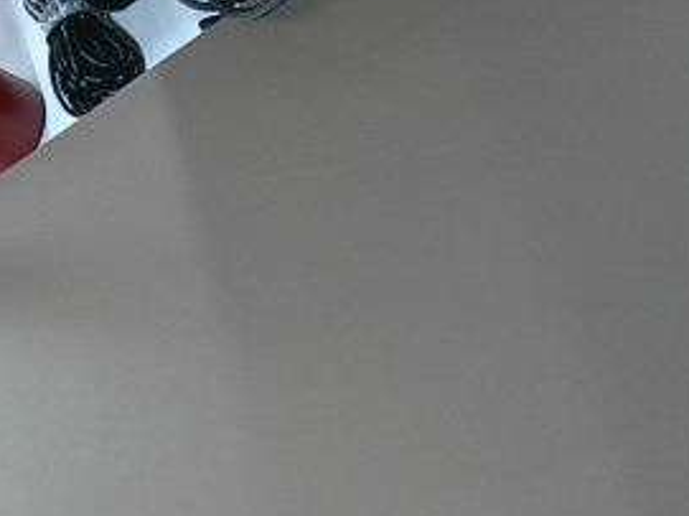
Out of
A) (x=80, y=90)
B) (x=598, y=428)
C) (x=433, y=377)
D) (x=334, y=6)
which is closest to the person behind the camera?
(x=598, y=428)

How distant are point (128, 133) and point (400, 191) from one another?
6.35 inches

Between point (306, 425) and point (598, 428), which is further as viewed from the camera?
point (306, 425)

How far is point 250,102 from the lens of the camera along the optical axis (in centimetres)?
53.3

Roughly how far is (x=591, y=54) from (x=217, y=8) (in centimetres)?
16.8

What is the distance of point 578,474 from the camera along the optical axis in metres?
0.392

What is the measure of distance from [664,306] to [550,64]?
0.353 feet

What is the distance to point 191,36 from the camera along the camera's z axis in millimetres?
620

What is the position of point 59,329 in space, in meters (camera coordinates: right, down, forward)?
(-0.138, 0.034, 0.563)

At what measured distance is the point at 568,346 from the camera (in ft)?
1.345

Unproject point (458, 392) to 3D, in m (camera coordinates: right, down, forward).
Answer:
(0.041, 0.048, 0.427)

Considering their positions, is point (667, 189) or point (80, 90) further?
point (80, 90)

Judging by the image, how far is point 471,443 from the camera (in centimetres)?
41.6

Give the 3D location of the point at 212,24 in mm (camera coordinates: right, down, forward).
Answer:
(-62, -110, 559)

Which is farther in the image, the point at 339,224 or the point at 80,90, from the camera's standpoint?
the point at 80,90

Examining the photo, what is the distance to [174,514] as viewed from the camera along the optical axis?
18.95 inches

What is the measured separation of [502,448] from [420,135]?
0.134 m

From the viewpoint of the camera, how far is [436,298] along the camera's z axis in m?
0.447

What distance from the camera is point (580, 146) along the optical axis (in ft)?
1.425

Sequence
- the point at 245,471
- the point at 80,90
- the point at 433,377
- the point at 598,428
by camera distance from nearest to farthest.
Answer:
1. the point at 598,428
2. the point at 433,377
3. the point at 245,471
4. the point at 80,90

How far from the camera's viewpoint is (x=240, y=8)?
51.8 cm

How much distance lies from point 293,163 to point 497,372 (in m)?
0.140

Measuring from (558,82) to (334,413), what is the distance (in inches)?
5.84
